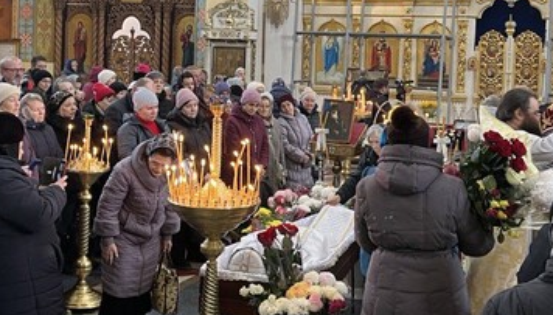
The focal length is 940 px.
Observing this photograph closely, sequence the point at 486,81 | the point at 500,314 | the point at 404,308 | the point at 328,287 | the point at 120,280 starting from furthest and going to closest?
the point at 486,81 > the point at 120,280 > the point at 328,287 > the point at 404,308 > the point at 500,314

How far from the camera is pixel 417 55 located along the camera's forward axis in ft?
66.7

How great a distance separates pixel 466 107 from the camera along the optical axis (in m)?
19.8

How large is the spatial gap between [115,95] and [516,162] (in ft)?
21.5

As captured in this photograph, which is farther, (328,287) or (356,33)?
(356,33)

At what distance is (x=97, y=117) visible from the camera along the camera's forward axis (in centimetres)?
898

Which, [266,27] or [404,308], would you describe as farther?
[266,27]

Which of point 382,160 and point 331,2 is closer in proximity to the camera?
point 382,160

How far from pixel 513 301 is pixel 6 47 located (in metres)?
21.5

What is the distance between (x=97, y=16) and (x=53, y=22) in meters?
1.33

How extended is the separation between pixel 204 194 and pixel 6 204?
1065mm

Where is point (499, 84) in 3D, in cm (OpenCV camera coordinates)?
(476, -156, 1994)

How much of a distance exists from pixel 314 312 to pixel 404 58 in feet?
51.4

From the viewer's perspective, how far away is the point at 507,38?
19.9m

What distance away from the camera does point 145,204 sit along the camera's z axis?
648 cm

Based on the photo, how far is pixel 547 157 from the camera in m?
6.01

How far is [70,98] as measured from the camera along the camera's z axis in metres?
8.10

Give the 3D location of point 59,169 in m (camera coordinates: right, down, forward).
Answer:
(-1.69, 0.10, 7.37)

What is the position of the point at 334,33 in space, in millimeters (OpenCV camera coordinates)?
(1248, -2653, 20060)

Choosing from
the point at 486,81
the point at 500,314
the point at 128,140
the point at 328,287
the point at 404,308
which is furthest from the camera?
the point at 486,81

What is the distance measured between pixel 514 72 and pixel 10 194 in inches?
640

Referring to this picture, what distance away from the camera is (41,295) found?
5279 mm

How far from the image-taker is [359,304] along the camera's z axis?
8.22 meters
